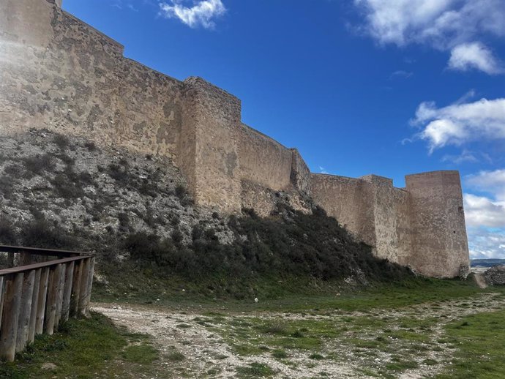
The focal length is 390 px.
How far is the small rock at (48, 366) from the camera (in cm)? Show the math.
Edge pixels: (41, 366), (57, 366)
Real size ≈ 22.7 cm
Size in the image = 57 - 41 = 16 px
Depth = focal length · real size / size in the image = 390 · 22.7 / 16 = 553.3 cm
